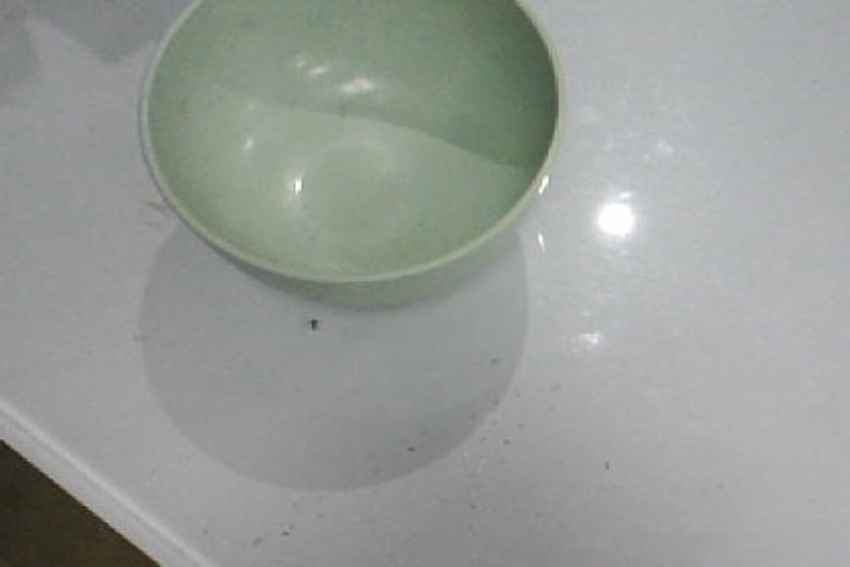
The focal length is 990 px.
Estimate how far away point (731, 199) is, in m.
0.38
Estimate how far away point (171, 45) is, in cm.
31.7
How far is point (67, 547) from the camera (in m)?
1.11
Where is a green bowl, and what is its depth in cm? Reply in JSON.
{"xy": [351, 102], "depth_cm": 36.9}
